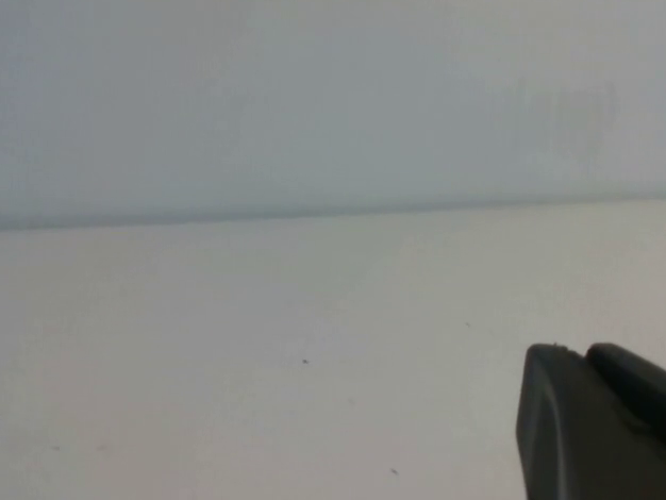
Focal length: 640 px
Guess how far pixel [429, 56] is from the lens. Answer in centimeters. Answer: 66.1 cm
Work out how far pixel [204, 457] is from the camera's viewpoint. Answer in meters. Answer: 0.382 m
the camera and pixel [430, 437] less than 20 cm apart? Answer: no
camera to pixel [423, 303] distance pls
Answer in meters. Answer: 0.584 m
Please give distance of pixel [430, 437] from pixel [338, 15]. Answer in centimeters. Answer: 41.2 cm
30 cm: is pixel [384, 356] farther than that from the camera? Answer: yes
